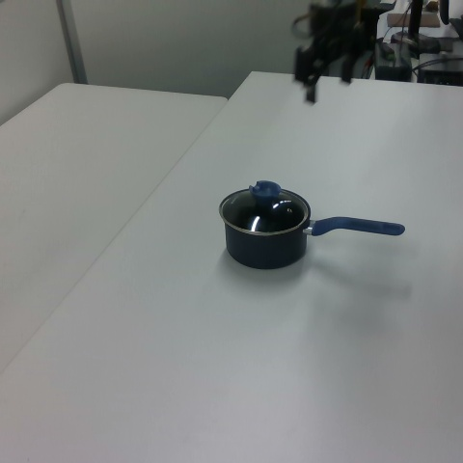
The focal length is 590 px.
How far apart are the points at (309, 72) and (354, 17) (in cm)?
10.7
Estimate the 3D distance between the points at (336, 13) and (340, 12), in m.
0.006
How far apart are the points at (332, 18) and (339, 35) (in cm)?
3.0
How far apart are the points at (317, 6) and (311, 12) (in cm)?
1.9
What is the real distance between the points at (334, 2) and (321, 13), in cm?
2.5
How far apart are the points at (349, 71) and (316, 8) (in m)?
0.156
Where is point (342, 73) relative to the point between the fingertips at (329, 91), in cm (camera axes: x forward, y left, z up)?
1.5, -2.7, 3.5
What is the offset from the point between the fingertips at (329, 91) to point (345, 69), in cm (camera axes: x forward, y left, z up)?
0.5, -3.0, 3.9
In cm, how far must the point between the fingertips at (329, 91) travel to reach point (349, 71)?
4.9
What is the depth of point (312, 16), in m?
0.935
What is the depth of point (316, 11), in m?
0.921
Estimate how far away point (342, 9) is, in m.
0.901
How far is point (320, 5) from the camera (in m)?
0.926
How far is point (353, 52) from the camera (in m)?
0.998
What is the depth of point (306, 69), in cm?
94.9
